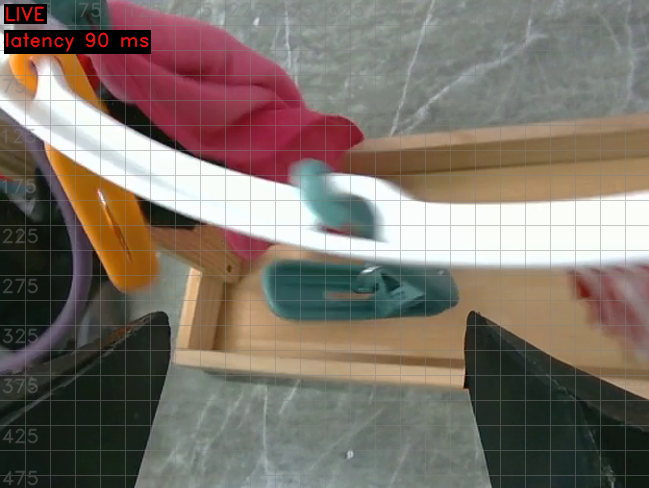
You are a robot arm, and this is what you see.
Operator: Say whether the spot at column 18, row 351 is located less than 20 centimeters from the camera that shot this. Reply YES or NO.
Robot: NO
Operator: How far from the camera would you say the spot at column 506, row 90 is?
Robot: about 53.9 centimeters
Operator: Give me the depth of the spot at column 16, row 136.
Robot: about 33.0 centimeters
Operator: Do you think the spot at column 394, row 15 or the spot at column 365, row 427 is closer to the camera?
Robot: the spot at column 365, row 427
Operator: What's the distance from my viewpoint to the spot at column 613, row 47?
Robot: about 51.2 centimeters
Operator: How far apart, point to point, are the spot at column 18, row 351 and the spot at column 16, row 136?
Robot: about 14.4 centimeters
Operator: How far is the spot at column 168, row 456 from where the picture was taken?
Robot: about 54.0 centimeters
